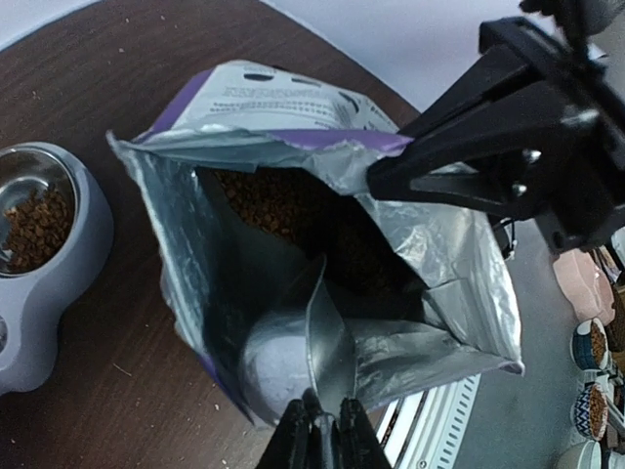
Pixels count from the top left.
Point <368, 457> lies at roughly 62 millimeters from the camera.
A straight line from point <368, 457> to point <190, 47> would be 523 millimeters long.
Seen from the camera, point <560, 401> lies at a depth of 451 millimeters.
The estimated depth of point <406, 456> from the camera is 304 millimeters.
Measured from the camera, the closer of point <579, 142> and point <190, 47> is point <579, 142>.
